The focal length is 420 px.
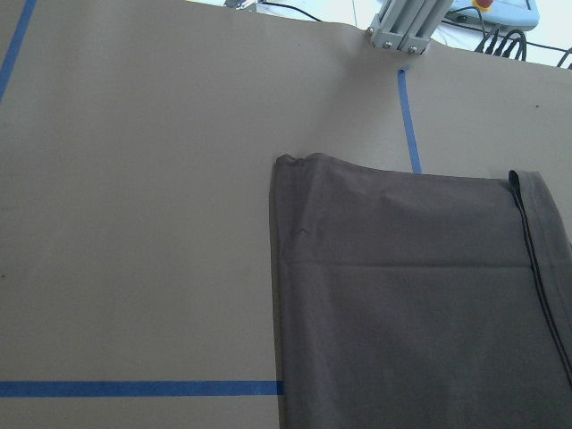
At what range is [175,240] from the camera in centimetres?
34.1

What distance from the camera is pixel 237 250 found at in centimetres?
34.9

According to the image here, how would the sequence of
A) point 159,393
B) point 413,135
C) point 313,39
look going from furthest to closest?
1. point 313,39
2. point 413,135
3. point 159,393

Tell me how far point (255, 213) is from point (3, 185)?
203mm

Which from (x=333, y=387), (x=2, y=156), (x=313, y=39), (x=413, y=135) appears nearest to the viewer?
(x=333, y=387)

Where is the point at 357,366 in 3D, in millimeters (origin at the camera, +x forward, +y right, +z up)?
(327, 56, -118)

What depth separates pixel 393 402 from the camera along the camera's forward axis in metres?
0.321

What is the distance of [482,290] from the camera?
38.2cm

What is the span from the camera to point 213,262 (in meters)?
0.340

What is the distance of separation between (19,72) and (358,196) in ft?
1.093

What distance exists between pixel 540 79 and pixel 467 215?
0.864ft

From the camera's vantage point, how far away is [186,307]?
1.050ft

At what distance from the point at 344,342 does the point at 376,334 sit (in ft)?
0.096

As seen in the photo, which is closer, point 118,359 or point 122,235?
point 118,359

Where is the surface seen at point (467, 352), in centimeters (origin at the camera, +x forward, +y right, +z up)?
(35.3, 15.4, -11.5)

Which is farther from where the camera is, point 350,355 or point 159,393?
point 350,355

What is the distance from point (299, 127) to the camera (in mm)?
420

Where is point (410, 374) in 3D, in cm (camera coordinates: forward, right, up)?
(33.4, 10.0, -12.7)

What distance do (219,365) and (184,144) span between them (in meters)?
0.197

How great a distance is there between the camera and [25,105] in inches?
14.33

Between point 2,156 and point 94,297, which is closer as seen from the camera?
point 94,297

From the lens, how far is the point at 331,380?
319mm
